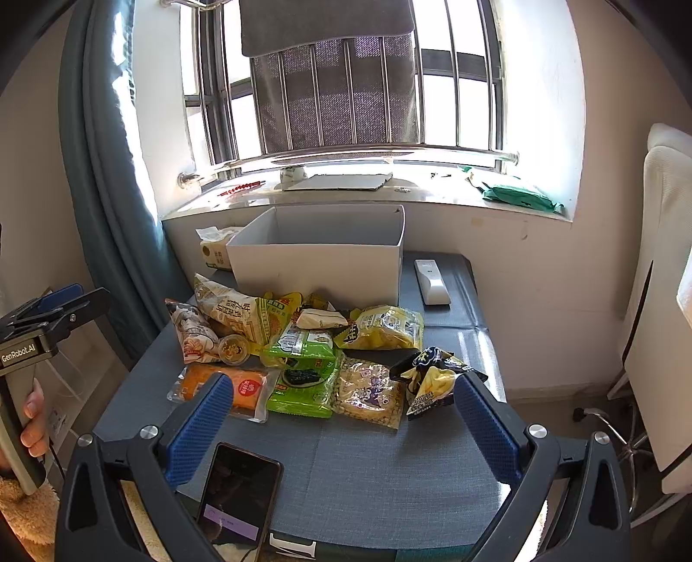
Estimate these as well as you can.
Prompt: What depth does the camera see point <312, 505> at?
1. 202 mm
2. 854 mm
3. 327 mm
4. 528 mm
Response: 1

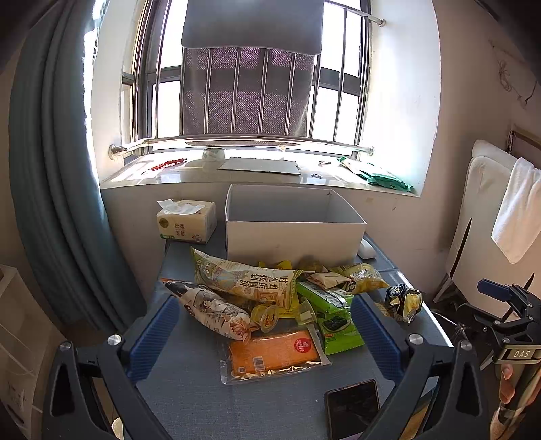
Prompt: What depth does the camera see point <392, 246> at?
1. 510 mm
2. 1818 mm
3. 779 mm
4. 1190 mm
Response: 3

